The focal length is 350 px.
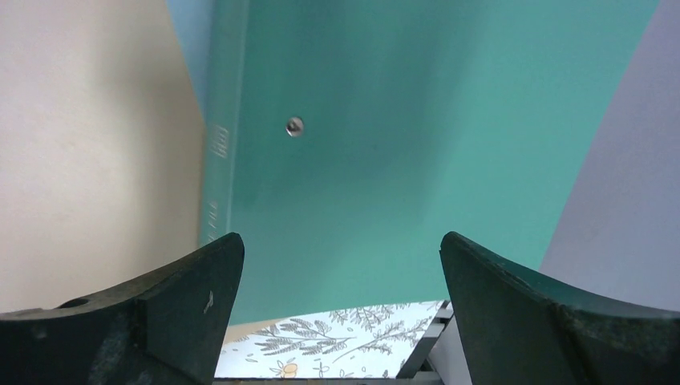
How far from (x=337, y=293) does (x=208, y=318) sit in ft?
0.338

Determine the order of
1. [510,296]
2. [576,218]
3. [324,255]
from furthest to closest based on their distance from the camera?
[576,218]
[324,255]
[510,296]

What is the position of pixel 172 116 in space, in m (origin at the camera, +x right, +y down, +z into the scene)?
(-0.075, -0.035, 0.153)

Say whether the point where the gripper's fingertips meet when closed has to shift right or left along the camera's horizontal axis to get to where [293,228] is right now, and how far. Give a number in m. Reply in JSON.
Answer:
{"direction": "left", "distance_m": 0.024}

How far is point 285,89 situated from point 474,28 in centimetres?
9.4

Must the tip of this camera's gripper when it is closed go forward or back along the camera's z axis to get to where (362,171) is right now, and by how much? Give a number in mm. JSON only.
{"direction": "forward", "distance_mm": 24}

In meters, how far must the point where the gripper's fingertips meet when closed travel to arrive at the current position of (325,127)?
0.051

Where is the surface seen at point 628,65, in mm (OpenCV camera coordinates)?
(178, -82, 214)

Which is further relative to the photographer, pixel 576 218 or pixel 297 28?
pixel 576 218

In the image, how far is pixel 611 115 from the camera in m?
0.239

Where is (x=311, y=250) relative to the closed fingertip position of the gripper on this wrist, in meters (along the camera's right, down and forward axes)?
(-0.016, 0.010, 0.034)

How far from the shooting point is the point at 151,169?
16.0 centimetres

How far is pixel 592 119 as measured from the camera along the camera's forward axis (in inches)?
8.66

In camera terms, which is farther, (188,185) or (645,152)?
(645,152)

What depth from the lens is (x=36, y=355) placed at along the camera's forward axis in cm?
5.2

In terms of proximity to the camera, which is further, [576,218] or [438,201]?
[576,218]

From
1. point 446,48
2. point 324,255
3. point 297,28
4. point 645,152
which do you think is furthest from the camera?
point 645,152

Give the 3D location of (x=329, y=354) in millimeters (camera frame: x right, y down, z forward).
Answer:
(-10, 125, 272)

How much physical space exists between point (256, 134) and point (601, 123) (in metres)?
0.242

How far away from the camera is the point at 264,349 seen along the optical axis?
247mm

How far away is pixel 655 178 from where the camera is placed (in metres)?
0.233

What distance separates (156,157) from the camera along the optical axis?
0.518 feet

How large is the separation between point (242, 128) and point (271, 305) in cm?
9.9

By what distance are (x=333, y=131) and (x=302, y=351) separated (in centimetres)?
18.0

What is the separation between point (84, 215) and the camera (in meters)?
0.159

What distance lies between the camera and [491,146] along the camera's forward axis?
0.197 meters

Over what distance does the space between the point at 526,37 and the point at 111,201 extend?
218 millimetres
